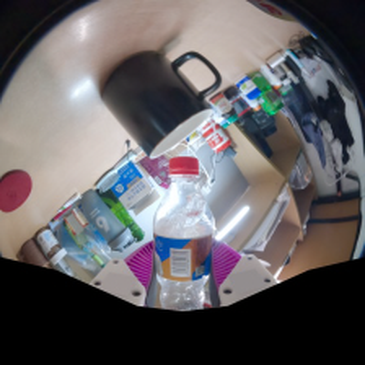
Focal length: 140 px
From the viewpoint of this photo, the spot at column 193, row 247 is 3.7 inches away.
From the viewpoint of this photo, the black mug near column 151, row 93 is 4.2 inches away.
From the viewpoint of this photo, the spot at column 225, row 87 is 15.9 inches away.
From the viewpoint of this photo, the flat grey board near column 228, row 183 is 32.9 inches away.
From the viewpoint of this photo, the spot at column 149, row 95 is 4.2 inches away.
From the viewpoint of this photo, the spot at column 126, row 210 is 19.8 inches away.
